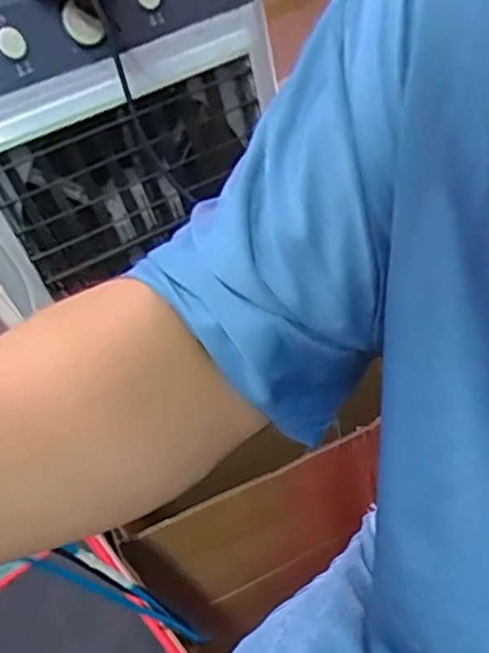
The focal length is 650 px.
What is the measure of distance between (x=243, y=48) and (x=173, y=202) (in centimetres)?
19.9

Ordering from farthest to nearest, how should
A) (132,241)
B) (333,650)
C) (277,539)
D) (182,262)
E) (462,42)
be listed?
(132,241) > (277,539) > (333,650) > (182,262) > (462,42)

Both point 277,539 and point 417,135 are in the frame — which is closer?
point 417,135

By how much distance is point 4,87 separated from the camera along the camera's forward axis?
0.769 metres

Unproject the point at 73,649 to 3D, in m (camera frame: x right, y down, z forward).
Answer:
(-0.105, 0.196, 0.385)

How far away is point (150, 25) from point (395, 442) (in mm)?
636

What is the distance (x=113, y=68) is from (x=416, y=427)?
627mm

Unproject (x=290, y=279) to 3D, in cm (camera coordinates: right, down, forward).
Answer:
(2.2, -1.8, 29.8)

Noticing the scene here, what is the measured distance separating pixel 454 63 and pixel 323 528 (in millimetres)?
605

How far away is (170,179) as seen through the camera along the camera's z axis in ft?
2.995

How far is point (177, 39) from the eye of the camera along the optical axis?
826 millimetres

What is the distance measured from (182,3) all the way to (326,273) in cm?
60.8

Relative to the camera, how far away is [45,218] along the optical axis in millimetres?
842

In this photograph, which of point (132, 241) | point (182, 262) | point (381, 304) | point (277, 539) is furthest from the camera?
point (132, 241)

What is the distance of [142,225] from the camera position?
3.070ft

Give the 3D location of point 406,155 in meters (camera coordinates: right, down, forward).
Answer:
(0.063, -0.062, 0.263)

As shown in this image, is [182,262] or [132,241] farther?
[132,241]

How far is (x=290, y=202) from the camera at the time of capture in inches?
11.56

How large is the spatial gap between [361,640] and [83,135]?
0.619 meters

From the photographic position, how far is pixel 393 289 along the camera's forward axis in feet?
0.938

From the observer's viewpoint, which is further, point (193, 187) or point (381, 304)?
point (193, 187)

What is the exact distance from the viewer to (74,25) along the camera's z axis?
30.17 inches

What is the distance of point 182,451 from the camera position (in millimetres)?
323
